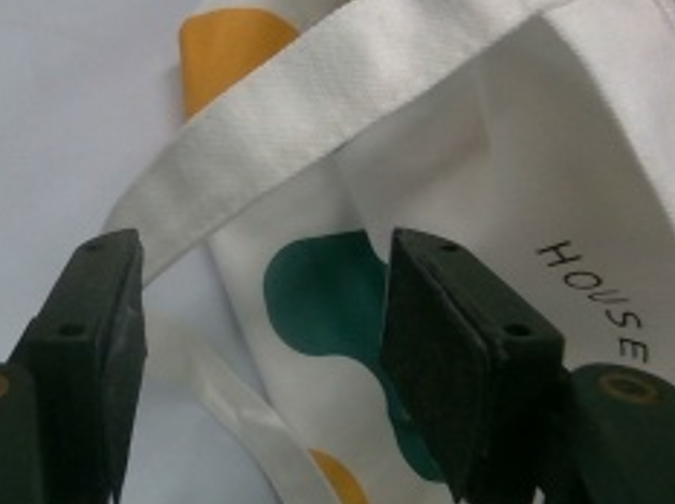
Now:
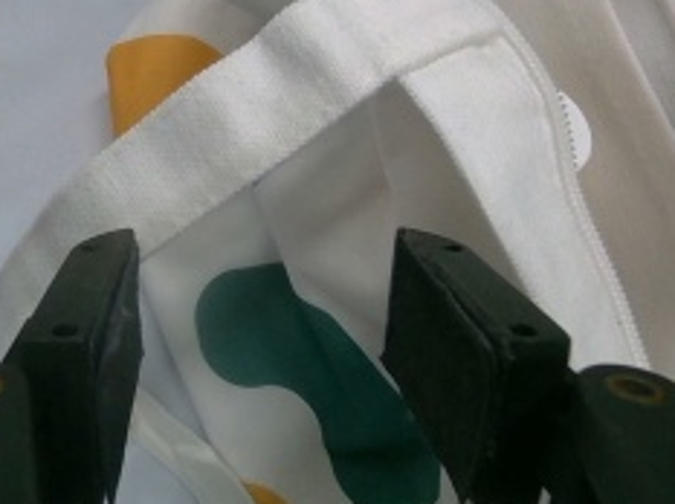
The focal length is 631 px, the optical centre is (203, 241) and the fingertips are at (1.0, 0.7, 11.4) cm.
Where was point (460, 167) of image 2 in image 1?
[605, 98]
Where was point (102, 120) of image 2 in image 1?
[173, 93]
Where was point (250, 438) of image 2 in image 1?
[315, 406]
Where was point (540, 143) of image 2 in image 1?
out of view
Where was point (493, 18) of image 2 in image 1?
out of view
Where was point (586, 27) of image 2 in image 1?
out of view
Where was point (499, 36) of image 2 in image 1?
out of view
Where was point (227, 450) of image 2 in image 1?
[292, 416]
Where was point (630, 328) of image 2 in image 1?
out of view
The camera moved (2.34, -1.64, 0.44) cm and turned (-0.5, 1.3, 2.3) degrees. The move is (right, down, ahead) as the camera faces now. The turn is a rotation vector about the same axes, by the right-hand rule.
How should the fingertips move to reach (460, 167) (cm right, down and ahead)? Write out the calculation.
In image 1: (605, 98)
Lens distortion: small
Without the rotation = (605, 98) rotated by (0.5, -1.3, -2.3) degrees = (580, 79)
Parallax in x = 580 - 460 = 120 px
Pixels from centre = 580 - 203 = 377 px
Depth = (focal length · move right - pixels from centre · move ahead) / parallax = (631 · 2.34 - 377 · 0.44) / 120 = (1476.54 - 165.88) / 120 = 1310.66 / 120 = 10.9 cm
Right of the camera = (x - centre x) · depth / focal length = (460 - 203) · 10.9 / 631 = 4.4 cm
Down from the camera = (y - centre y) · depth / focal length = (167 - 241) · 10.9 / 631 = -1.3 cm
From the fingertips = (right, down, depth) - fingertips = (4.4, -1.3, 10.9) - (1.0, 0.7, 11.4) = (3.4, -2.0, -0.5) cm
Between the fingers? no
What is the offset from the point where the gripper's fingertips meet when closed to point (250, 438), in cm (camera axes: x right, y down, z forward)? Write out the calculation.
In image 1: (315, 406)
Lens distortion: small
Without the rotation = (315, 406) rotated by (0.5, -1.3, -2.3) degrees = (306, 395)
Parallax in x = 306 - 250 = 56 px
Pixels from centre = 306 - 203 = 103 px
Depth = (focal length · move right - pixels from centre · move ahead) / parallax = (631 · 2.34 - 103 · 0.44) / 56 = (1476.54 - 45.32) / 56 = 1431.22 / 56 = 25.6 cm
Right of the camera = (x - centre x) · depth / focal length = (250 - 203) · 25.6 / 631 = 1.9 cm
Down from the camera = (y - centre y) · depth / focal length = (438 - 241) · 25.6 / 631 = 8.0 cm
From the fingertips = (right, down, depth) - fingertips = (1.9, 8.0, 25.6) - (1.0, 0.7, 11.4) = (0.9, 7.3, 14.2) cm
Between the fingers? no
